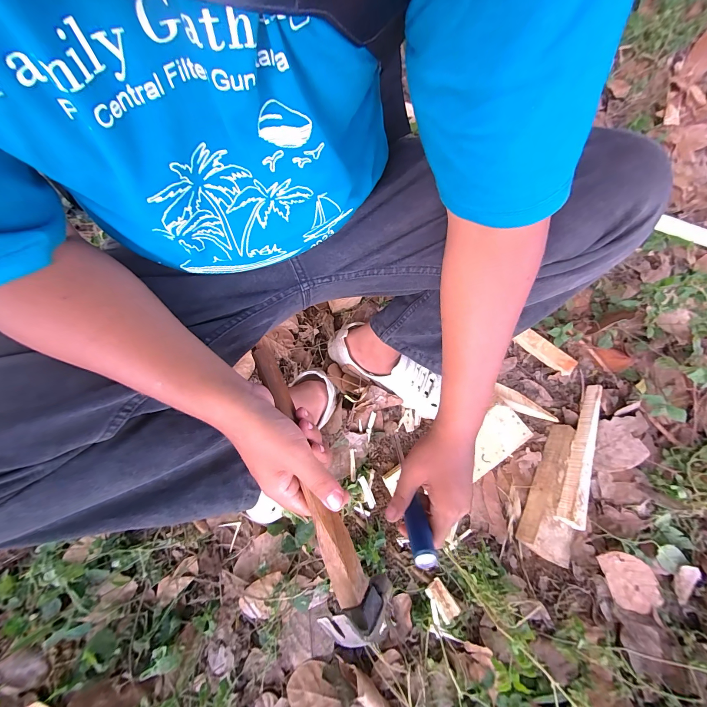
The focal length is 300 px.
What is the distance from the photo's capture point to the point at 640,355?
637 mm

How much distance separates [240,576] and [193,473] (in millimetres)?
261

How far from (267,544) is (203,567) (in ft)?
0.342

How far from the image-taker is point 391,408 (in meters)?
0.610

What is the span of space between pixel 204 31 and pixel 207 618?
69.3cm

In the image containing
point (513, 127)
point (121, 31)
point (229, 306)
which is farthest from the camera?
point (229, 306)

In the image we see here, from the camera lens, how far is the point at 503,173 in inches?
8.35

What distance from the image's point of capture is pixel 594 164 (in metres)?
0.269

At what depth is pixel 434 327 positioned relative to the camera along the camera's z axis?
446 millimetres

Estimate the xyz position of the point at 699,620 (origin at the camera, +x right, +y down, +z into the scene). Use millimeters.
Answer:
(569, 439, 495)

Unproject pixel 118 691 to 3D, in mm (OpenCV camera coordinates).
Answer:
(-342, 492, 438)

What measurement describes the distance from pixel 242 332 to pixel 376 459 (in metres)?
0.373

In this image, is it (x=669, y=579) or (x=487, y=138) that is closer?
(x=487, y=138)

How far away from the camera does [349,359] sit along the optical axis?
1.874ft

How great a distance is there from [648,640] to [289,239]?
0.798 meters

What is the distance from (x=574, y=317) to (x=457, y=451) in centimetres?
55.6

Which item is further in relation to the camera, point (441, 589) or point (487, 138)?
point (441, 589)

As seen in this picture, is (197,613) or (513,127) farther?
(197,613)

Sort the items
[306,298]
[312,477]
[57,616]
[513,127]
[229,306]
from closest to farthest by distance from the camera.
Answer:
[513,127] < [312,477] < [229,306] < [306,298] < [57,616]

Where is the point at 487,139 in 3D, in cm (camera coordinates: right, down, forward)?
(8.6, -13.9, 19.5)

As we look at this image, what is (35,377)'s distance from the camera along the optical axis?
24.9cm

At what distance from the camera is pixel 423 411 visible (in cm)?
59.9

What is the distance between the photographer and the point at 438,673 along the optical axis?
0.453m
